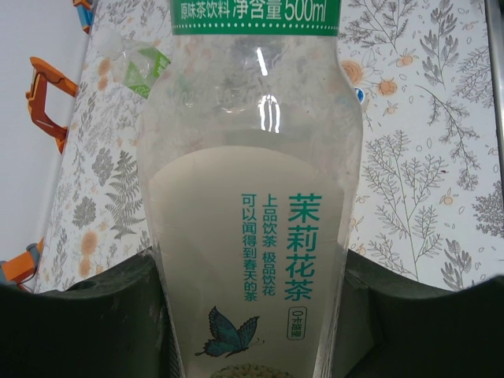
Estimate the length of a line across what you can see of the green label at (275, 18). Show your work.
Actual span ≈ 3.8 cm
Endpoints: (172, 18), (339, 18)
Span in pixels = 339 − 172 = 167 px
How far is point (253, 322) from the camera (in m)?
0.080
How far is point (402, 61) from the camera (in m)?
0.361
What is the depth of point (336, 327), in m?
0.089
